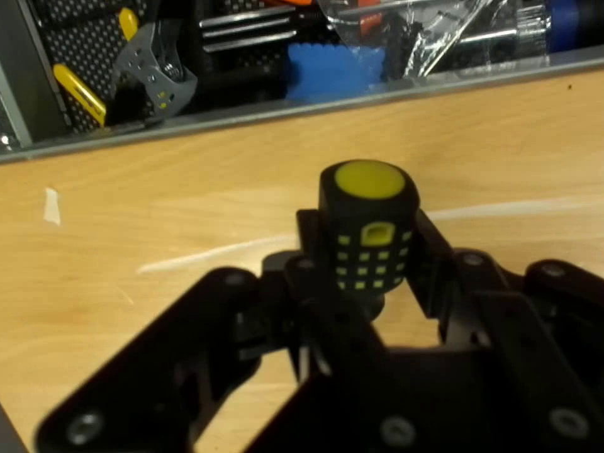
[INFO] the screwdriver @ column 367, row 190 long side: 2 in
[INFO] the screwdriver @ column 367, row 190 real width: 1 in
